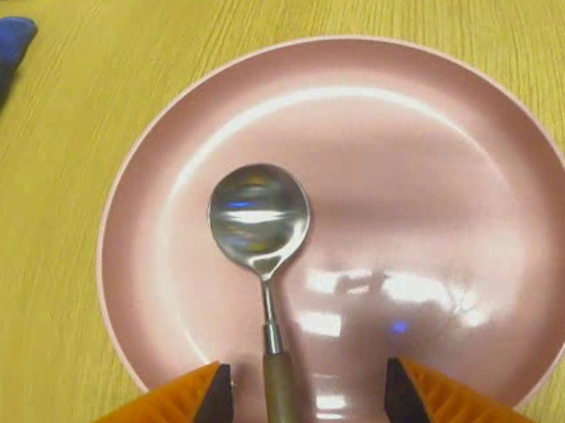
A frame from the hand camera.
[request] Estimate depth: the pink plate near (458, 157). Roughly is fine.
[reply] approx. 7 inches
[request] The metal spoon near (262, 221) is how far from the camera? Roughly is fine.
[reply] approx. 7 inches
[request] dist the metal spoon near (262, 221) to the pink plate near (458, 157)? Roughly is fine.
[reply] approx. 3 inches
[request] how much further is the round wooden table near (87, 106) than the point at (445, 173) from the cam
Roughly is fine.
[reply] approx. 2 inches
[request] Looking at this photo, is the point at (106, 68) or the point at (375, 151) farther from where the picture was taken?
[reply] the point at (106, 68)
